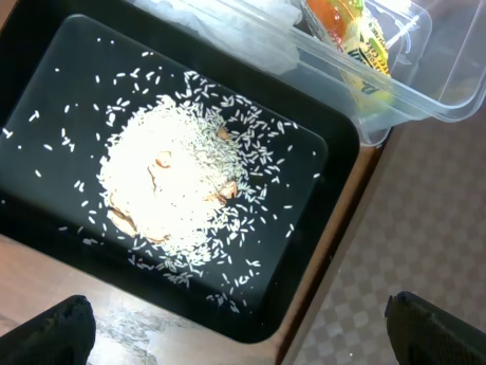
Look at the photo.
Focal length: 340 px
gap between jaw tips and the snack wrapper seen at <352, 33>?
276 millimeters

What direction, left or right, puts the gripper in line with the black tray seen at <4, 139>?
left

Please estimate how far the black tray seen at <4, 139> lies ahead of the gripper tips along its pointing axis.
190 millimeters

